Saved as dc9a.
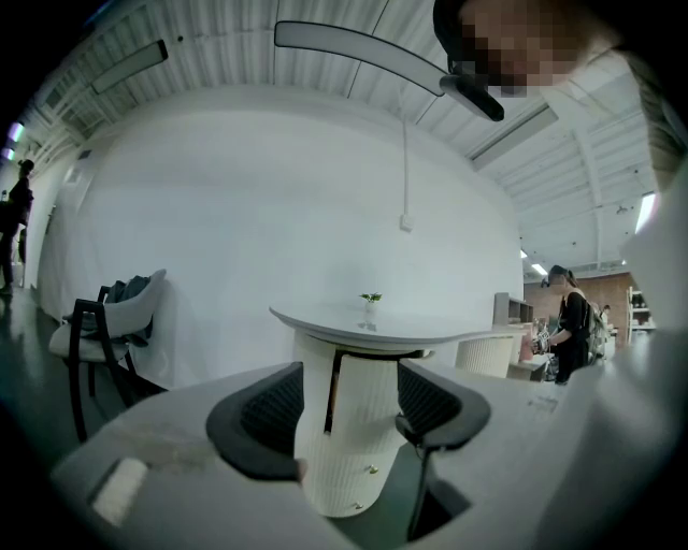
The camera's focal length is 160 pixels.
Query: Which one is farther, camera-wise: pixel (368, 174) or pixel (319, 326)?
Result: Pixel (368, 174)
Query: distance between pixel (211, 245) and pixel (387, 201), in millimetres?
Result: 1030 mm
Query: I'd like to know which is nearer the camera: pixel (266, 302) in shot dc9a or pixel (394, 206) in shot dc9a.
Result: Pixel (266, 302) in shot dc9a
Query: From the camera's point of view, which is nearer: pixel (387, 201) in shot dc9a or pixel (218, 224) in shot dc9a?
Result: Pixel (218, 224) in shot dc9a
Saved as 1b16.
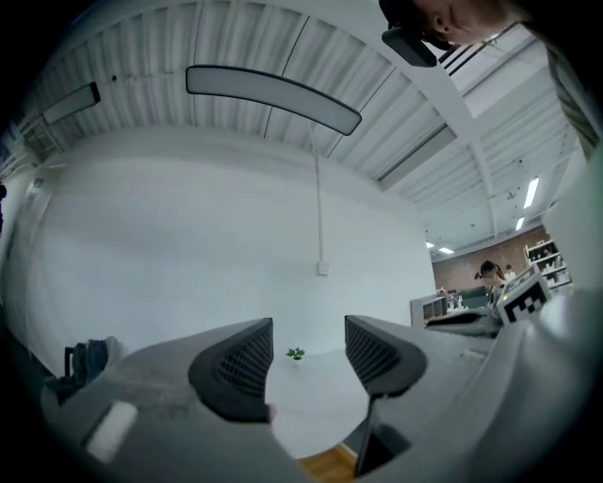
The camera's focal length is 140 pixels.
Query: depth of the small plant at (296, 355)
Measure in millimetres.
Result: 636 mm
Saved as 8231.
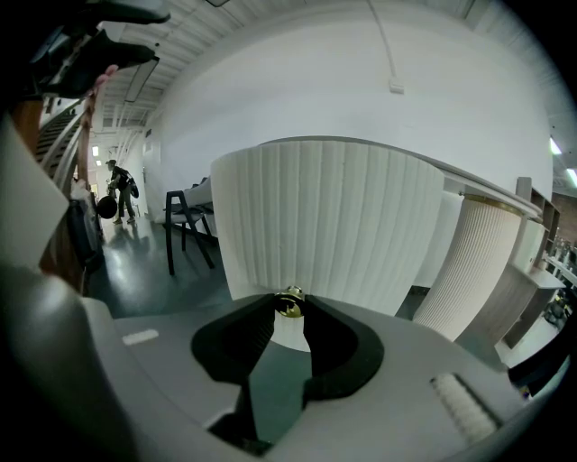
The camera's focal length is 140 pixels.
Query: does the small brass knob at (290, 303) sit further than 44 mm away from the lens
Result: Yes
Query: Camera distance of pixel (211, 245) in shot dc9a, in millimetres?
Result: 657 mm
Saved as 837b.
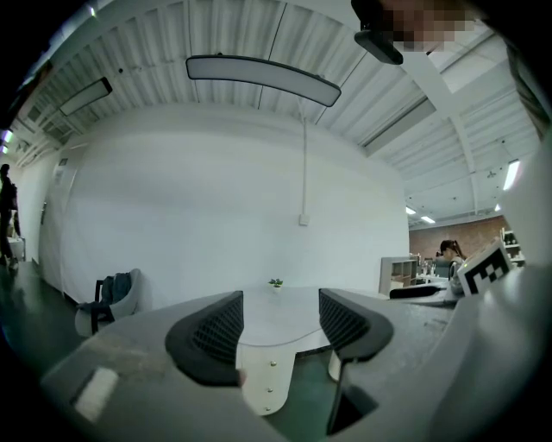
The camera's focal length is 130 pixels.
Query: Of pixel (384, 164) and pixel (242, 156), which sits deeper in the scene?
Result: Pixel (384, 164)
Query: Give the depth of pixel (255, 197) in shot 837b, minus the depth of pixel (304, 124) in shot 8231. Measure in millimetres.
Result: 297 mm
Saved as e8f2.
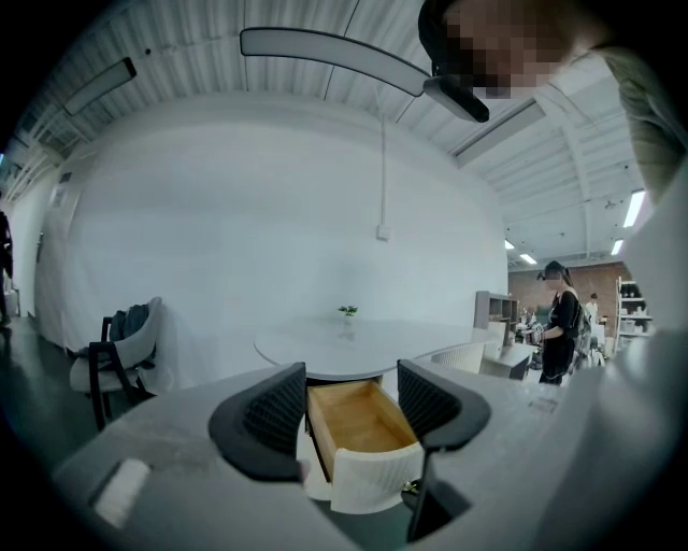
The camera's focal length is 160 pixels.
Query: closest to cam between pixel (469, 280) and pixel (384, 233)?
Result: Pixel (384, 233)
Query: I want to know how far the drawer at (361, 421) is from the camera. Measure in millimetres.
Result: 394 mm
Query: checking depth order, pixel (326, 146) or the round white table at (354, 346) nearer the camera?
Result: The round white table at (354, 346)
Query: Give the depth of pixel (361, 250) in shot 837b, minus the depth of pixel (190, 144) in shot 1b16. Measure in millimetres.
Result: 384 mm
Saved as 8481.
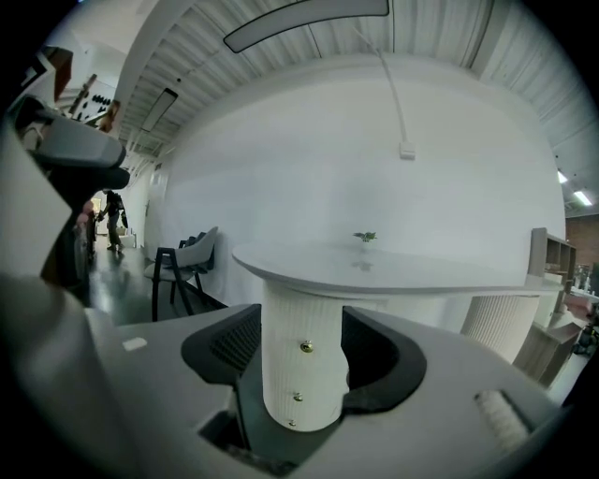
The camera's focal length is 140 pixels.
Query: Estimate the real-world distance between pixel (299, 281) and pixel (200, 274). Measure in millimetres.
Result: 1470 mm
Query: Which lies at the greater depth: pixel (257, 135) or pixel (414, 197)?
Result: Pixel (257, 135)
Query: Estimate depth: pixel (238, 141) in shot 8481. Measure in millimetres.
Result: 1044 mm
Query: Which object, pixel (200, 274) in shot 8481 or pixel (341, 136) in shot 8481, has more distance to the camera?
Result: Pixel (200, 274) in shot 8481
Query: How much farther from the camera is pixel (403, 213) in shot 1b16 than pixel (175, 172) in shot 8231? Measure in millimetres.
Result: 370 mm
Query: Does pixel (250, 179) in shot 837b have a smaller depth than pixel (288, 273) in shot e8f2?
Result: No
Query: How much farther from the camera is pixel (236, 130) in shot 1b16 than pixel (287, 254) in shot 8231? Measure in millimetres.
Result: 962 mm
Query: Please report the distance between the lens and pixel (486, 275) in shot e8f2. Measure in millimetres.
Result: 1407 mm
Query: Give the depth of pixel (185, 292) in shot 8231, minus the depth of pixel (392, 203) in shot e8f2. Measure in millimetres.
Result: -338 mm
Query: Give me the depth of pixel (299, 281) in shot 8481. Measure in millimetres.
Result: 175 mm
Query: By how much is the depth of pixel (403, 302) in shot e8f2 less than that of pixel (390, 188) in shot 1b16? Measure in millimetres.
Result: 510 mm
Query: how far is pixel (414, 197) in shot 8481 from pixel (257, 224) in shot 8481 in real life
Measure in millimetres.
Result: 952 mm
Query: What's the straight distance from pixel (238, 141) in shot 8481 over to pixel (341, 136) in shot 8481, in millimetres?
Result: 895 mm
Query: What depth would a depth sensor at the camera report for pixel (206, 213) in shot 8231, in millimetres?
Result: 983 mm
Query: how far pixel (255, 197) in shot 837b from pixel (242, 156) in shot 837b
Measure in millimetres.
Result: 396 mm
